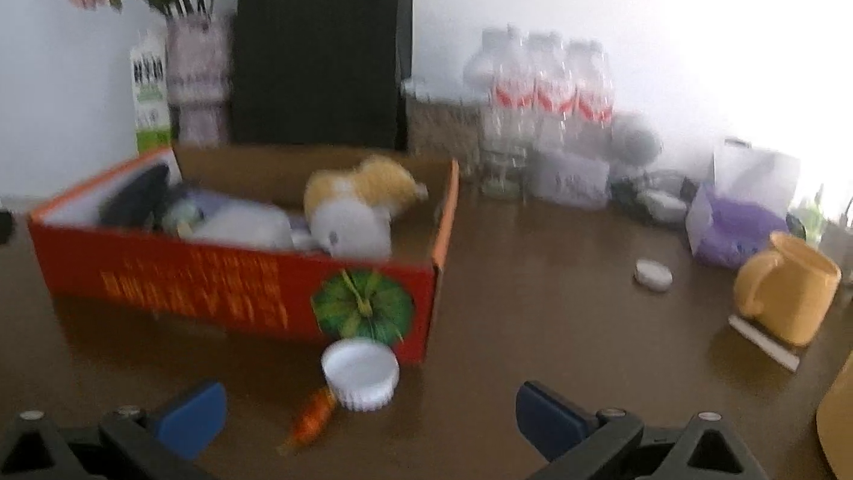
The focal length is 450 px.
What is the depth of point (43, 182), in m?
0.964
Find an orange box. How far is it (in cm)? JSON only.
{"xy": [262, 292], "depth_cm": 26.4}
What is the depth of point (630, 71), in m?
0.557
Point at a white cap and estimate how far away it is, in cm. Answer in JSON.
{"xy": [359, 368], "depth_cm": 24.9}
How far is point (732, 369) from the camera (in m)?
0.262
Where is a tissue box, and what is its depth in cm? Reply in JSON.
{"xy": [724, 230], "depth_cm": 40.1}
